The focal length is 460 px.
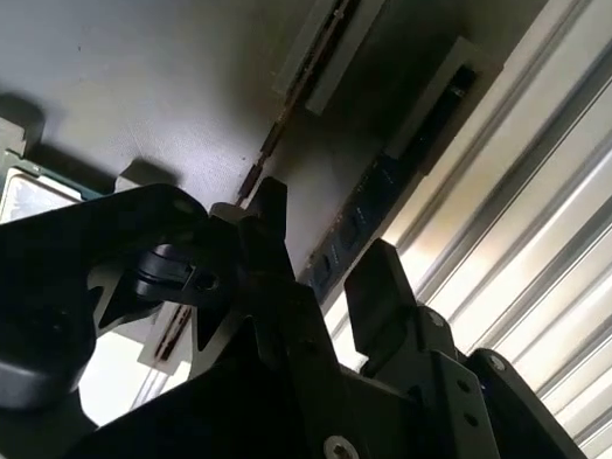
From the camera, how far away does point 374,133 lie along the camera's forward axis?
150 millimetres

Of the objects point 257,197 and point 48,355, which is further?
point 257,197

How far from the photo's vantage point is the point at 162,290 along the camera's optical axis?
9.8cm

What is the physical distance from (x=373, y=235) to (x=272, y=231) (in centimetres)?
3.7

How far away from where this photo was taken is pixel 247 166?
0.15m

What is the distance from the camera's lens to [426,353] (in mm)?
99

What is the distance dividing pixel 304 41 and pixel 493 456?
0.340ft

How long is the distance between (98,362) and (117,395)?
2.0 cm

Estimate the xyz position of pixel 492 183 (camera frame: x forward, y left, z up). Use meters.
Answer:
(0.166, -0.067, 0.016)

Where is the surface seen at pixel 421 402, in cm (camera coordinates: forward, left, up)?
(8.9, -2.3, -3.4)

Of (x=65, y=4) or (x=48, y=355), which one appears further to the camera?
(x=65, y=4)

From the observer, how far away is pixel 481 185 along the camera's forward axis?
16.7 cm

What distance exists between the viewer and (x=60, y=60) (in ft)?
0.46

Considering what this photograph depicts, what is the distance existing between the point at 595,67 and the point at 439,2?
5.8 cm

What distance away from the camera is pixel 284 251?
113 mm

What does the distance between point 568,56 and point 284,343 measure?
13.4 centimetres

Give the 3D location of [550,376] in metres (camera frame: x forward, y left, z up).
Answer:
(0.206, -0.111, -0.067)

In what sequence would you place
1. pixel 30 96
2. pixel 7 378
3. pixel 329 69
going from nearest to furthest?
pixel 7 378 < pixel 329 69 < pixel 30 96

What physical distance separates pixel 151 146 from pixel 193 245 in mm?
66

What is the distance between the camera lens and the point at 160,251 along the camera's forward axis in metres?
0.10

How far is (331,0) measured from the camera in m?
0.12

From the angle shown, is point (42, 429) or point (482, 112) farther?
point (482, 112)

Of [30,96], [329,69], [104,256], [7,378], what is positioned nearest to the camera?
[7,378]
